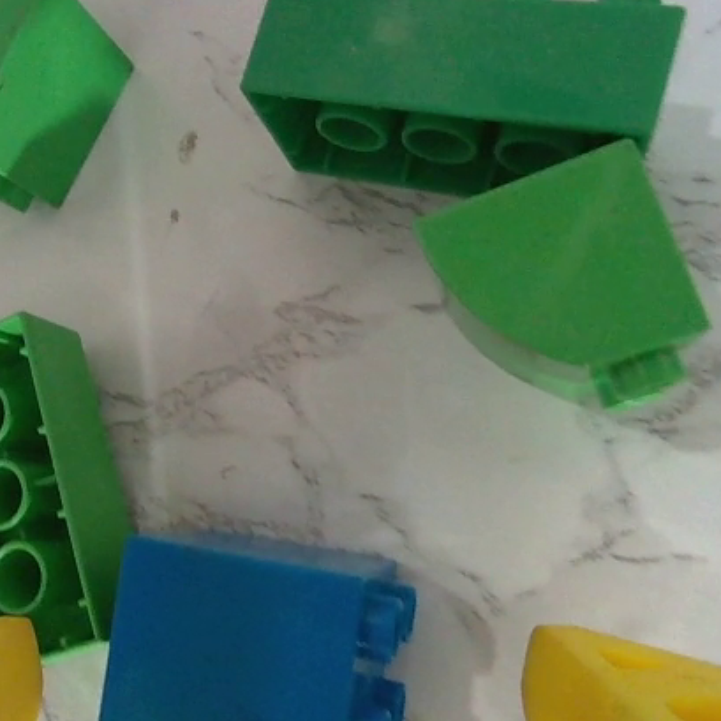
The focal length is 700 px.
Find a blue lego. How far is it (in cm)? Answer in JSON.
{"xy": [244, 660], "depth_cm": 10.0}
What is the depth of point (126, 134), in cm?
15.9
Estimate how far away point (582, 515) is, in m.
0.117
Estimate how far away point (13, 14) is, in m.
0.133
